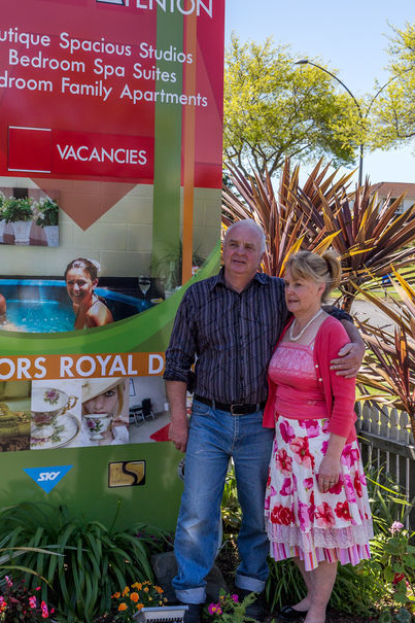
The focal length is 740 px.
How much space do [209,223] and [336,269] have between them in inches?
50.4

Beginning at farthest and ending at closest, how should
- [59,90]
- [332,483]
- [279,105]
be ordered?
[279,105] > [59,90] > [332,483]

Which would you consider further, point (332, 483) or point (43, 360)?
point (43, 360)

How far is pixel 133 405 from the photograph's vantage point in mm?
4508

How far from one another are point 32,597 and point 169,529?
46.4 inches

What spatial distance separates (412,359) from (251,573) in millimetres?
1437

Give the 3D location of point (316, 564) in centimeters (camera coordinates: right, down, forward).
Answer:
(51, 118, 364)

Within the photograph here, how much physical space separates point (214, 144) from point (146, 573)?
2539 mm

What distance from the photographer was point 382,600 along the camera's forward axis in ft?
13.8

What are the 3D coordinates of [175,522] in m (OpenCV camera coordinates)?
(-0.20, 1.29, 4.68)

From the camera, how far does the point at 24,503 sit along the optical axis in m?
4.20

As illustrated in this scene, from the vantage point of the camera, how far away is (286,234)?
4995 mm

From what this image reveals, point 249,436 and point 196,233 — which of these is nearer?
point 249,436

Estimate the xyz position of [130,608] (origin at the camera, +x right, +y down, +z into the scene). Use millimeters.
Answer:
(-381, 1436, 3740)

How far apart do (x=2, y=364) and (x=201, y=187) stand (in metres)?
1.63

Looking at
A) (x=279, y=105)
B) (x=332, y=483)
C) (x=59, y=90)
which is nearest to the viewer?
(x=332, y=483)

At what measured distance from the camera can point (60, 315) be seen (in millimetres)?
4263

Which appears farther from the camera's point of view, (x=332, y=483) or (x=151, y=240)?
(x=151, y=240)

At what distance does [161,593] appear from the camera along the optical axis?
380cm

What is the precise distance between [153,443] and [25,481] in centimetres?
80

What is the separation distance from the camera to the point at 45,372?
4.24 metres

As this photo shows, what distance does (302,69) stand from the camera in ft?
104

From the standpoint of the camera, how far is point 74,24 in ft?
13.6
